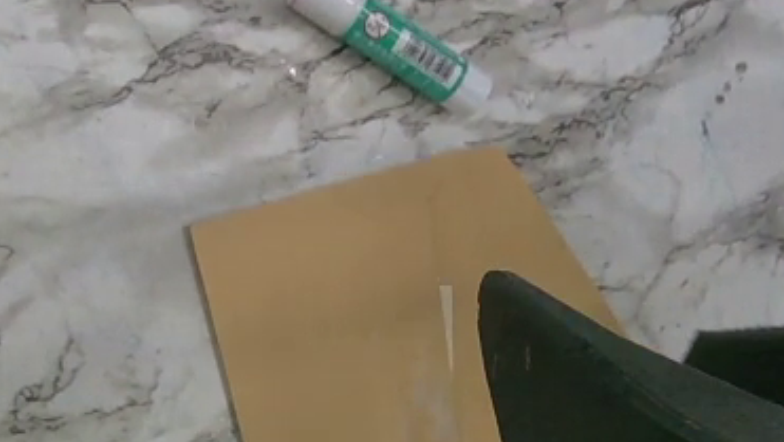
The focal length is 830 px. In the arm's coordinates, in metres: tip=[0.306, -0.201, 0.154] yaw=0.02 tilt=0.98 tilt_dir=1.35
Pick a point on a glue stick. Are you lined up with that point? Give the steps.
Glue stick: at (392, 39)
Spot straight below the gripper: (108, 264)
Error right in the image: about 0.097 m
Error up in the image: about 0.080 m
Image right, in the arm's axes = (cos(yaw), sin(yaw)) = (cos(0.02), sin(0.02)) = (1.000, 0.020)
Image up, in the arm's axes = (-sin(yaw), cos(yaw)) = (-0.020, 1.000)
Move = error right * image right + error up * image up = 0.097 * (1.000, 0.020) + 0.080 * (-0.020, 1.000) = (0.095, 0.082) m
Goal = tip + move = (0.306, -0.201) + (0.095, 0.082) = (0.401, -0.119) m
Distance to move = sqrt(0.095^2 + 0.082^2) = 0.125 m
Lined up (within 0.02 m)? 0.125 >= 0.02, so no
